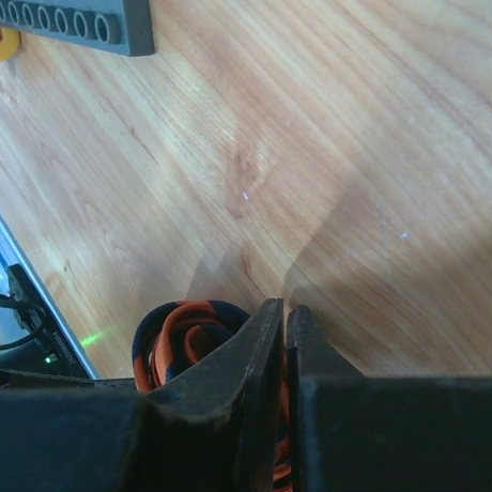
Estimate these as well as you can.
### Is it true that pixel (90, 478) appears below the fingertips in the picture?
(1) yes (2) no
(1)

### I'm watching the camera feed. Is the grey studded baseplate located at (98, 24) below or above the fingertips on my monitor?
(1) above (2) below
(1)

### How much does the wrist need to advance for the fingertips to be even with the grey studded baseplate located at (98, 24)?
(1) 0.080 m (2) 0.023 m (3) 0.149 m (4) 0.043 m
(1)

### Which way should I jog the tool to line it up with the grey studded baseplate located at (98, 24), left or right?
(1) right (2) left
(2)

